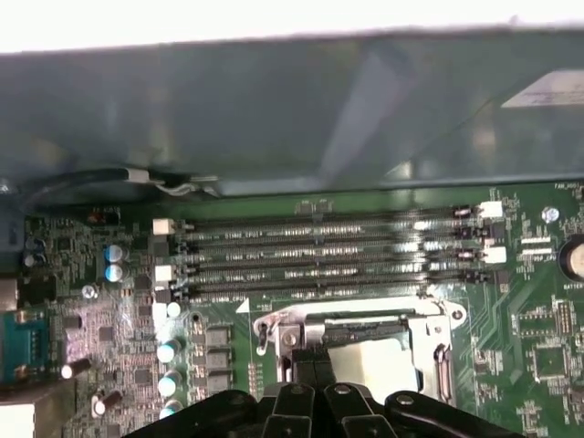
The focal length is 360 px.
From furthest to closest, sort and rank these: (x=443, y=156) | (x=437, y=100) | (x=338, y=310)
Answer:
(x=338, y=310)
(x=443, y=156)
(x=437, y=100)

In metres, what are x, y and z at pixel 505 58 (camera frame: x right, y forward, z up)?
(0.035, 0.059, 0.027)

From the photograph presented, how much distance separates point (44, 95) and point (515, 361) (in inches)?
8.34

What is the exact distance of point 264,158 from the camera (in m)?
0.124

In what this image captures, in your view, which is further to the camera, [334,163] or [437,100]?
[334,163]

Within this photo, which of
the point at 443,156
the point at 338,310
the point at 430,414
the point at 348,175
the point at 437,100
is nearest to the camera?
the point at 437,100

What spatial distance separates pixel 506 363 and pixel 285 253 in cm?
12.1

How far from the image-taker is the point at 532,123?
0.092m

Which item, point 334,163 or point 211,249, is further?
point 211,249

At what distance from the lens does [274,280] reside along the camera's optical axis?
174 millimetres

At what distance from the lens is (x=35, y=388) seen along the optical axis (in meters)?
0.156

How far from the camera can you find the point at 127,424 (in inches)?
6.65

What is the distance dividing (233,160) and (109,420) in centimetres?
13.9

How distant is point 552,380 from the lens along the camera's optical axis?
0.576 feet

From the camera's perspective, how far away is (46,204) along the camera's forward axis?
0.145 metres

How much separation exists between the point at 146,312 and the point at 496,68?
167mm

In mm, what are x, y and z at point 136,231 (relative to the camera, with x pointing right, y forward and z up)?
(-74, 175, -4)

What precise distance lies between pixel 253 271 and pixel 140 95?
0.113m

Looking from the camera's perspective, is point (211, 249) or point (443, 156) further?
point (211, 249)

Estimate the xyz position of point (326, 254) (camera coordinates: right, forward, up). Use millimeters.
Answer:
(17, 175, -15)

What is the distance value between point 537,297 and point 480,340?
0.037m

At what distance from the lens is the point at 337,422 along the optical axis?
0.296 feet

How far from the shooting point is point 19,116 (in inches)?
3.09
